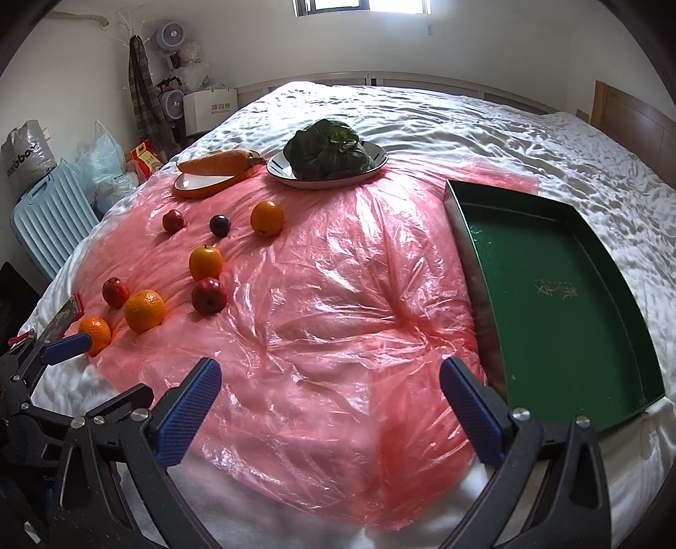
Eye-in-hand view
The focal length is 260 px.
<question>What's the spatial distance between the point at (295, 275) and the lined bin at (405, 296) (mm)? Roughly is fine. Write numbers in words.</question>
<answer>no lined bin in view</answer>
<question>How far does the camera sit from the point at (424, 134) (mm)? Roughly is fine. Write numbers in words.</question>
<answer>four hundred thirty-three millimetres</answer>
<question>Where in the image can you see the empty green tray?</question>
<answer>(549, 287)</answer>
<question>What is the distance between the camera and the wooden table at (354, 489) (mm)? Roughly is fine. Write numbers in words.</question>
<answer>no wooden table in view</answer>
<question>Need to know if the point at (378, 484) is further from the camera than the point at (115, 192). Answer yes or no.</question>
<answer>no</answer>
